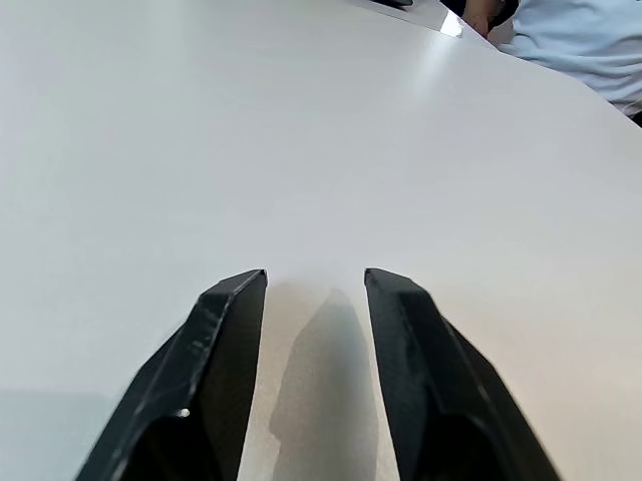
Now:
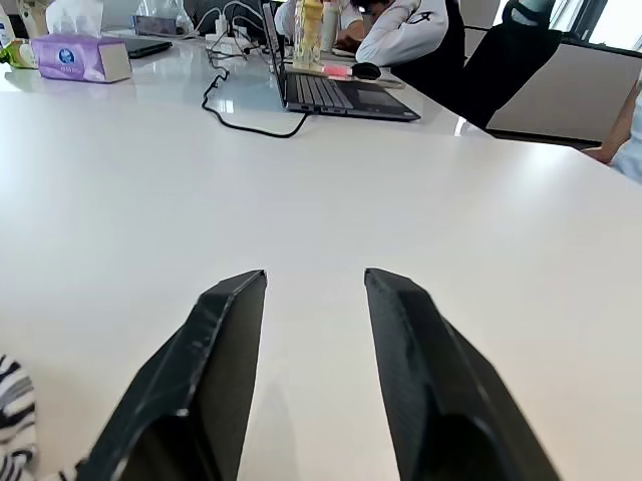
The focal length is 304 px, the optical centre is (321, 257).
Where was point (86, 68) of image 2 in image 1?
out of view
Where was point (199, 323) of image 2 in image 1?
on the gripper
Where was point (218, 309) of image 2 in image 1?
on the gripper
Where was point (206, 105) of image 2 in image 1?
out of view
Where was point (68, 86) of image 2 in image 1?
out of view
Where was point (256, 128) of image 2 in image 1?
out of view
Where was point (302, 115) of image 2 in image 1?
out of view
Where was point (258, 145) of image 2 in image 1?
out of view
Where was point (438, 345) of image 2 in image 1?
on the gripper
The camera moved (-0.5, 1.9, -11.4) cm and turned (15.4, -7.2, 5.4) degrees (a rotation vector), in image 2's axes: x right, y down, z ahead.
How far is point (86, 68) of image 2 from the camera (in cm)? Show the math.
Match in image 1: out of view, so can't triangulate
Estimated depth ~ 54.4 cm
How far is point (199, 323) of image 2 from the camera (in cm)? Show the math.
Match in image 1: it moves with the camera, so can't triangulate
Estimated depth ~ 6.6 cm
